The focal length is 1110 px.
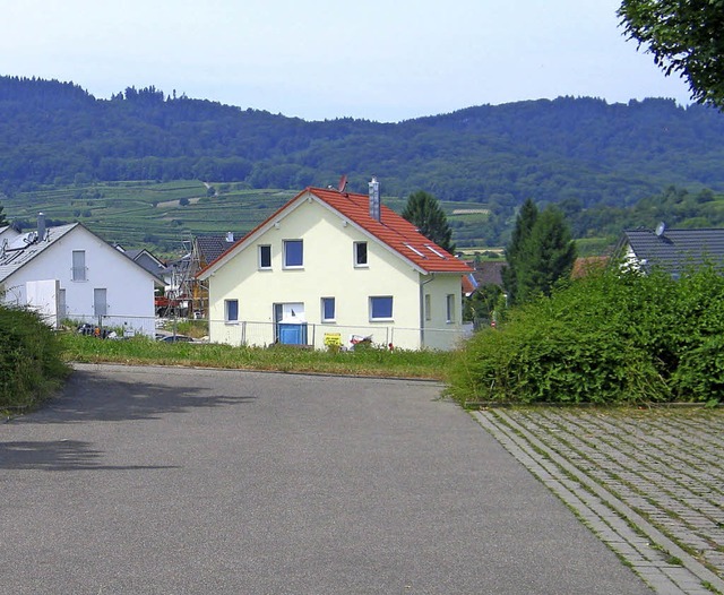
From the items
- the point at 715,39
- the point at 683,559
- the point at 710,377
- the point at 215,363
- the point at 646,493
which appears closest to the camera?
the point at 683,559

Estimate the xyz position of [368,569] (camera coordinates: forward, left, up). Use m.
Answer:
(6.45, -0.04, -1.58)

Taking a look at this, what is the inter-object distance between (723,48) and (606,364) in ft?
23.8

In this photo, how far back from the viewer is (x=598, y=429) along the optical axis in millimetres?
14086

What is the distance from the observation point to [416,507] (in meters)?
8.55

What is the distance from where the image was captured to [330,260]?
5044 centimetres

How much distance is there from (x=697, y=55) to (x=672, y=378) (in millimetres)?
7257

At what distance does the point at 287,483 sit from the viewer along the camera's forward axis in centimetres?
960

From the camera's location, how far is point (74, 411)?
15.8 m

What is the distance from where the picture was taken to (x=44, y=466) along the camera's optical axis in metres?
10.4

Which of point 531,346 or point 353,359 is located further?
point 353,359

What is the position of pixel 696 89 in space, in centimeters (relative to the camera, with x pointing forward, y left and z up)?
(1205, -363, 225)

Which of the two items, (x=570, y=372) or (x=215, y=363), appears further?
(x=215, y=363)

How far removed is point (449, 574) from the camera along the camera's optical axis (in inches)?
251

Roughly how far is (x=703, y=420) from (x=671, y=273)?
473 cm

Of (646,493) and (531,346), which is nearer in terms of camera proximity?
(646,493)

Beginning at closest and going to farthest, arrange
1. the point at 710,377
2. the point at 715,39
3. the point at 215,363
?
1. the point at 715,39
2. the point at 710,377
3. the point at 215,363

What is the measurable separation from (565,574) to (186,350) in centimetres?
2207

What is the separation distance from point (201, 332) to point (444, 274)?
11.4 meters

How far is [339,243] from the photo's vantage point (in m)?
50.2

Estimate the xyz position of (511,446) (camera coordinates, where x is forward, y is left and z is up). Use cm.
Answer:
(1237, -167, -166)

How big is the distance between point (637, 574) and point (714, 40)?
644 centimetres

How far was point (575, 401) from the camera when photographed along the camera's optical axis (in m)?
17.2
